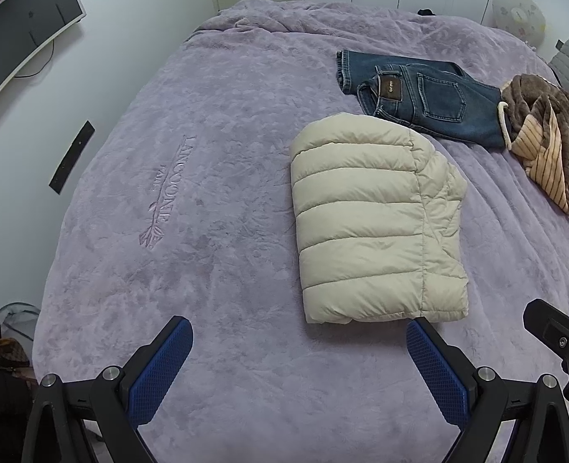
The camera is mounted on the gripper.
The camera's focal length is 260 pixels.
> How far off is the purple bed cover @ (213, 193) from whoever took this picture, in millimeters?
About 432 millimeters
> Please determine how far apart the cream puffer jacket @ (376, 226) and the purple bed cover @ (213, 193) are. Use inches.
About 10.7 inches
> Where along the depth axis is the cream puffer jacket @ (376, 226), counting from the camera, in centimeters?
About 31.2 centimeters
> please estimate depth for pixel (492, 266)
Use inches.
About 12.7 inches
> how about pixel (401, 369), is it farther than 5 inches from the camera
Yep
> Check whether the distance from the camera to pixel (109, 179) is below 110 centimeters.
Yep
